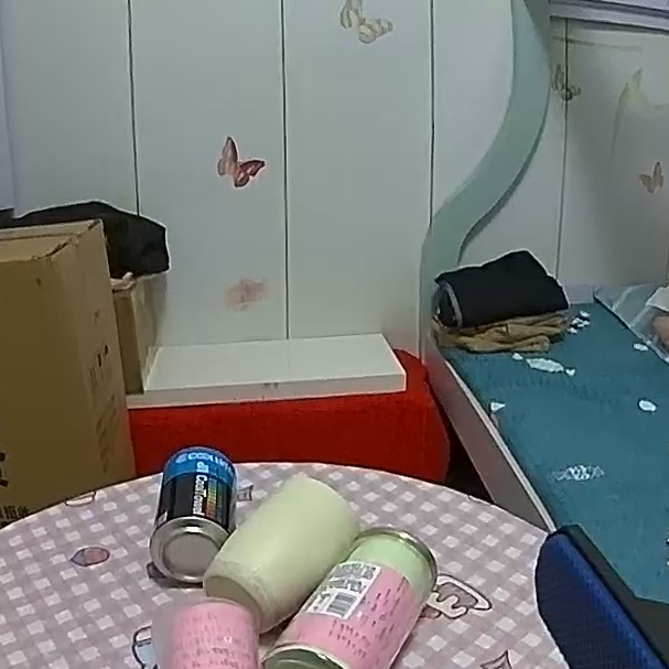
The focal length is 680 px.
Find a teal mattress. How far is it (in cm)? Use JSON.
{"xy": [653, 477], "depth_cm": 103.5}
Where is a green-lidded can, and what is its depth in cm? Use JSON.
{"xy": [346, 636], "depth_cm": 35.7}
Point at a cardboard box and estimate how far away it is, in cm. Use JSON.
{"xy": [138, 293], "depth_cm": 162.2}
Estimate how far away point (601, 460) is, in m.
1.11
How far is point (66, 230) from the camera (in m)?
1.29
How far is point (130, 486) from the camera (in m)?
0.64
